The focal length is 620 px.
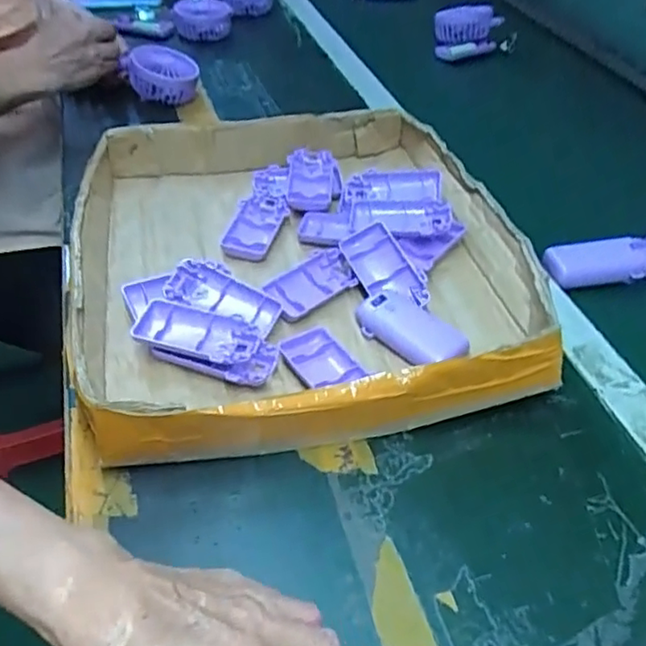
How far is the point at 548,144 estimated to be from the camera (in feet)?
4.322

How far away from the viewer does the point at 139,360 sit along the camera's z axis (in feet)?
1.561

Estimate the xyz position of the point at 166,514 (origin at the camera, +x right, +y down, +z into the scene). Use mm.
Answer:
(-103, 126, 398)

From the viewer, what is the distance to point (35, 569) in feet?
0.855

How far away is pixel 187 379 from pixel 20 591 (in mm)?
232

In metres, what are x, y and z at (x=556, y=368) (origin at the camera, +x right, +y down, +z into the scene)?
(0.164, 0.033, 0.448)

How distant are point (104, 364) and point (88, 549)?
212 millimetres

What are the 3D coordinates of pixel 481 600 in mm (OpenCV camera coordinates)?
(94, 166, 368)

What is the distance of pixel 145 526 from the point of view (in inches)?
15.35

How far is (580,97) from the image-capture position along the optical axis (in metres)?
1.210

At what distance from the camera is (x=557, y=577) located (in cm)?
38.3

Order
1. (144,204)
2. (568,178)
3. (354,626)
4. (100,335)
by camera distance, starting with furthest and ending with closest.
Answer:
1. (568,178)
2. (144,204)
3. (100,335)
4. (354,626)

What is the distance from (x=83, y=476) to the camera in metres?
0.413

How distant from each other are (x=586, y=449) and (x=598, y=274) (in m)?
0.212

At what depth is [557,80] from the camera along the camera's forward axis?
3.912 ft

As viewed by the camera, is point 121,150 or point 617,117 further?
point 617,117

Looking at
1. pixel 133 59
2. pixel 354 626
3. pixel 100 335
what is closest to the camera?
pixel 354 626

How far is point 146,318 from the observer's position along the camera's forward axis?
49.3 centimetres

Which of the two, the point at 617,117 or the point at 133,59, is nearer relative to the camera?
the point at 133,59

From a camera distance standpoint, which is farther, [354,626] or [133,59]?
[133,59]

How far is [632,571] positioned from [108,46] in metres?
0.795

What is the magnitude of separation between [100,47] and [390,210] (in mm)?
441

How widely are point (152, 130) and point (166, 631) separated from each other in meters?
0.557
